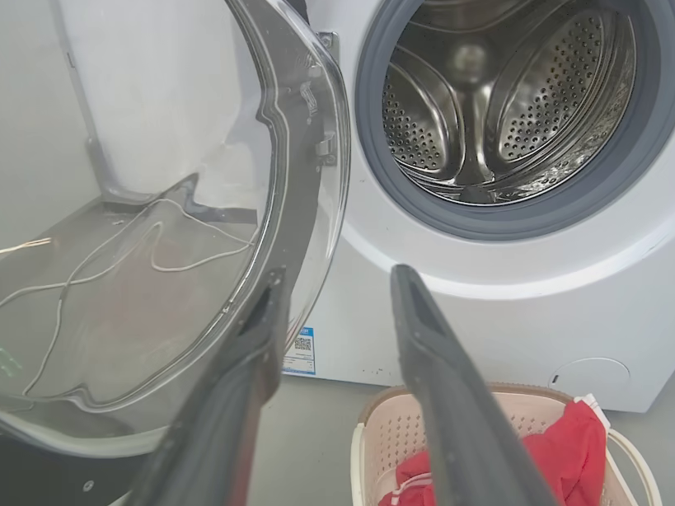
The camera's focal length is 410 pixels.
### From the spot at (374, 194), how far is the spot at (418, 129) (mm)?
about 366 mm

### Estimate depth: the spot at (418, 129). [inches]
about 31.9 in

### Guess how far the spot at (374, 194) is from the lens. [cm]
about 51.0 cm

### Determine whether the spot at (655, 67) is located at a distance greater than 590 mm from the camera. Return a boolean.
false

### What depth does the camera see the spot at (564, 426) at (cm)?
about 47.7 cm

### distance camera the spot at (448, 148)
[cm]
about 82.4 cm

